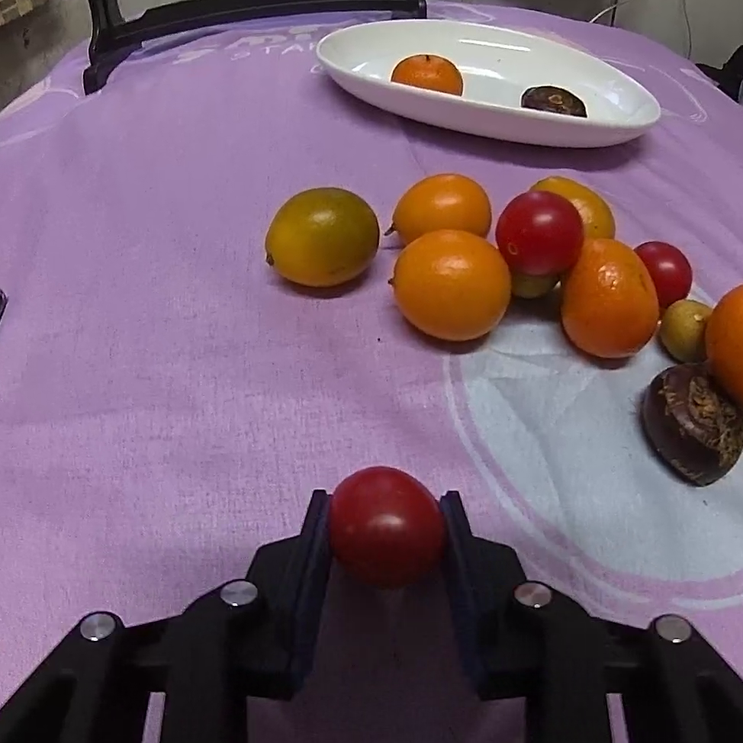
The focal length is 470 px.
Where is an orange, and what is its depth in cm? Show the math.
Pixel: (451, 280)
Edge pixels: (393, 286), (509, 286)
Span in the image = 509 - 393 = 116 px
Physical span ≈ 3.7 cm
Distance from the camera = focal length × physical span / span in the image = 470 × 3.7 / 116 = 15.0 cm
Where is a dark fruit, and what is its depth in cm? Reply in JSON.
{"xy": [697, 431], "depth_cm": 12.3}
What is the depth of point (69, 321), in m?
0.159
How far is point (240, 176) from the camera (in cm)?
21.2
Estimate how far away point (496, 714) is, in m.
0.096
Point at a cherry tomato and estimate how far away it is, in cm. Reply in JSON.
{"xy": [384, 521], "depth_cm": 10.3}
